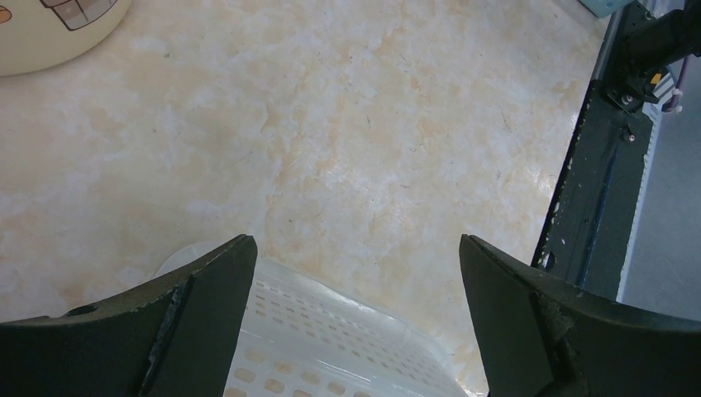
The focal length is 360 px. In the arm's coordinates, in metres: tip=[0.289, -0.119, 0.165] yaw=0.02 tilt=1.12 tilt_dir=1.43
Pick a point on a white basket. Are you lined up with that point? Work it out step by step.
White basket: pixel (322, 346)
Spot straight below the gripper: (295, 262)
Offset right in the image: about 0.003 m
Offset up in the image: about -0.051 m
Image right, in the arm's axes = (cos(yaw), sin(yaw)) = (cos(0.02), sin(0.02)) = (1.000, 0.020)
Image up, in the arm's axes = (-sin(yaw), cos(yaw)) = (-0.020, 1.000)
Move = offset right * image right + offset up * image up = 0.003 * (1.000, 0.020) + (-0.051) * (-0.020, 1.000) = (0.004, -0.051) m
New position = tip + move = (0.289, -0.119) + (0.004, -0.051) = (0.293, -0.170) m
Distance to move = sqrt(0.004^2 + (-0.051)^2) = 0.051 m
Lined up (within 0.02 m)? 0.051 >= 0.02, so no
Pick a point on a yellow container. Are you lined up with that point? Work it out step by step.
Yellow container: pixel (52, 29)
Spot straight below the gripper: (295, 262)
Offset right in the image: about -0.162 m
Offset up in the image: about 0.129 m
Image right, in the arm's axes = (cos(yaw), sin(yaw)) = (cos(0.02), sin(0.02)) = (1.000, 0.020)
Image up, in the arm's axes = (-sin(yaw), cos(yaw)) = (-0.020, 1.000)
Move = offset right * image right + offset up * image up = -0.162 * (1.000, 0.020) + 0.129 * (-0.020, 1.000) = (-0.165, 0.126) m
New position = tip + move = (0.289, -0.119) + (-0.165, 0.126) = (0.124, 0.007) m
Distance to move = sqrt((-0.165)^2 + 0.126^2) = 0.208 m
Lined up (within 0.02 m)? 0.208 >= 0.02, so no
